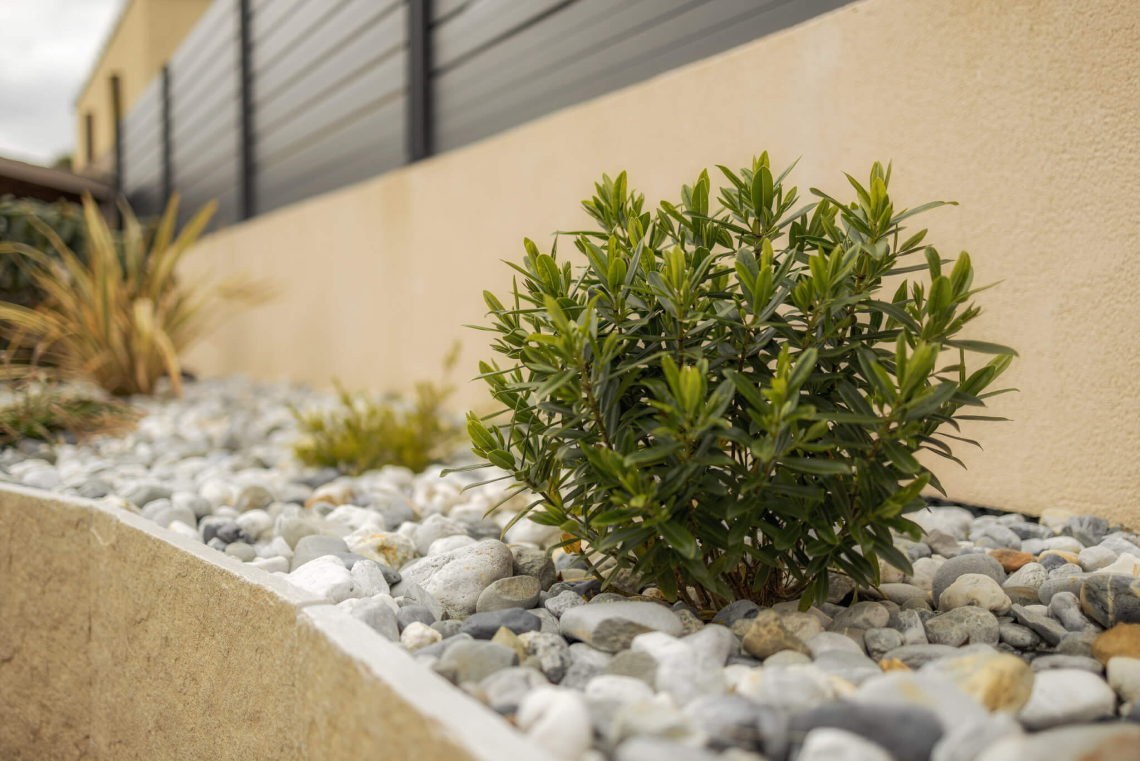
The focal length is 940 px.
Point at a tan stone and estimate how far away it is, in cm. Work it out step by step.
Pixel: (991, 679)
Endpoints: (935, 662), (1032, 691)
Size in pixels = √((1032 - 935)² + (691 - 662)²) = 101 px
Real size ≈ 7.3 cm
Depth = focal length · real size / size in pixels = 940 · 7.3 / 101 = 67.9 cm
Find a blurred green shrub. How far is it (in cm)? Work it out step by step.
Pixel: (381, 429)
Endpoints: (294, 445), (458, 421)
Size in pixels = √((458 - 294)² + (445 - 421)²) = 166 px
Real size ≈ 30.0 cm
Depth = focal length · real size / size in pixels = 940 · 30.0 / 166 = 169.9 cm
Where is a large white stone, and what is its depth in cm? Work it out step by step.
Pixel: (617, 623)
Endpoints: (559, 627), (679, 620)
Size in pixels = √((679 - 559)² + (627 - 620)²) = 120 px
Real size ≈ 10.4 cm
Depth = focal length · real size / size in pixels = 940 · 10.4 / 120 = 81.5 cm
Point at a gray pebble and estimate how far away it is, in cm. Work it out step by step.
Pixel: (1067, 663)
Endpoints: (1031, 663), (1104, 667)
Size in pixels = √((1104 - 1031)² + (667 - 663)²) = 73 px
Real size ≈ 6.0 cm
Depth = focal length · real size / size in pixels = 940 · 6.0 / 73 = 77.3 cm
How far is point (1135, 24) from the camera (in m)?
1.052
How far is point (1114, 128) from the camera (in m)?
1.077
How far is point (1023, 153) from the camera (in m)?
1.153
